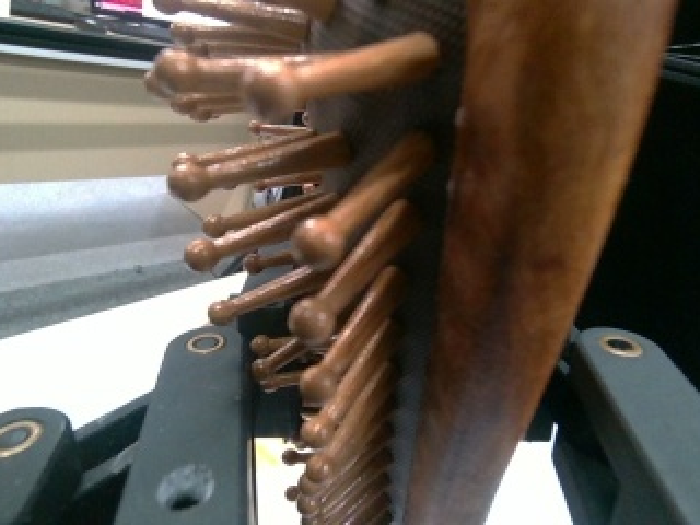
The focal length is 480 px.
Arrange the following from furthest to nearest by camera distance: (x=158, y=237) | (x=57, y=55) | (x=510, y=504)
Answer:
(x=158, y=237)
(x=57, y=55)
(x=510, y=504)

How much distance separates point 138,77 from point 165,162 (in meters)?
0.287

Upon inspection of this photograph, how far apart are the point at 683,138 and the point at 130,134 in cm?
144.8

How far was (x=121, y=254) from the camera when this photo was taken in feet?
5.571

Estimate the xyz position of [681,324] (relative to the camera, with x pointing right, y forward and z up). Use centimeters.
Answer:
(71.0, 103.6, -13.4)

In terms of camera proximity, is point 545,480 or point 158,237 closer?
point 545,480

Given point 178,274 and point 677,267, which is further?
point 178,274

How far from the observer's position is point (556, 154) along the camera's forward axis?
47mm

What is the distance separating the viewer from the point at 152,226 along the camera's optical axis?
192.3cm

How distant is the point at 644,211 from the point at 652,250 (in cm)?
8.7

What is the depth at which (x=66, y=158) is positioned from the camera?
135.4 cm

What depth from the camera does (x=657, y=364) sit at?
0.071m

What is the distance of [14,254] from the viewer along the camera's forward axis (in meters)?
1.523

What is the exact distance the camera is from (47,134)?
128.7cm

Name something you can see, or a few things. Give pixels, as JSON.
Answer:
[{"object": "brush", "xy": [482, 252]}]

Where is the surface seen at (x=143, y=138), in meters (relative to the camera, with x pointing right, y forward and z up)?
(-0.664, 1.490, 0.397)

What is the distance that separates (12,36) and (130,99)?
0.593 m

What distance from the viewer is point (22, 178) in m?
1.290
